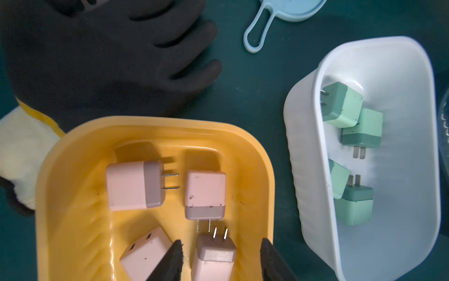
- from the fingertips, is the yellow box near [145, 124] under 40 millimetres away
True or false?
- false
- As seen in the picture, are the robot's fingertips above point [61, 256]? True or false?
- true
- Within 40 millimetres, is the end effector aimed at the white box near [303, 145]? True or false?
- false
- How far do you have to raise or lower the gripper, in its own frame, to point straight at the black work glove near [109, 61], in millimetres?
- 91 millimetres up
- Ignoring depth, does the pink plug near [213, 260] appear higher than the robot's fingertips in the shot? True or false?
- false
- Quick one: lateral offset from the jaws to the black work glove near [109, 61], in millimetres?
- 92 millimetres to the left
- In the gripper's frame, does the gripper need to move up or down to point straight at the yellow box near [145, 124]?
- up
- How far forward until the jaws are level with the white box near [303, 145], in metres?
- ~0.086 metres
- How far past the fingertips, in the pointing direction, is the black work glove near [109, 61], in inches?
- ~3.3 inches
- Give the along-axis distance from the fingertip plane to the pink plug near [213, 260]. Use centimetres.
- ~3.5 centimetres
